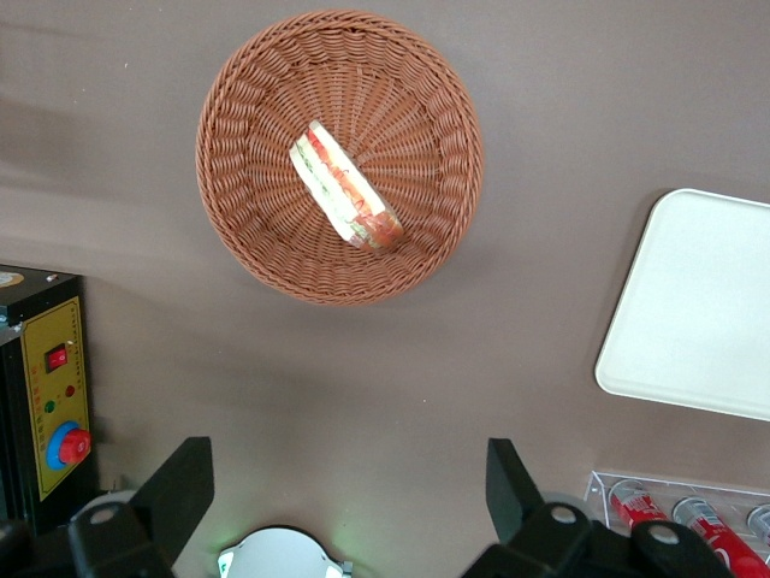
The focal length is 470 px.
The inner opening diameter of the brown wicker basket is 0.275 metres.
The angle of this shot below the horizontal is 73°.
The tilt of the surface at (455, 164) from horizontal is 58°.
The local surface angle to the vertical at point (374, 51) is 31°.
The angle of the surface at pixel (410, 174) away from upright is 88°.
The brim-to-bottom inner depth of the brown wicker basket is 0.044 metres.
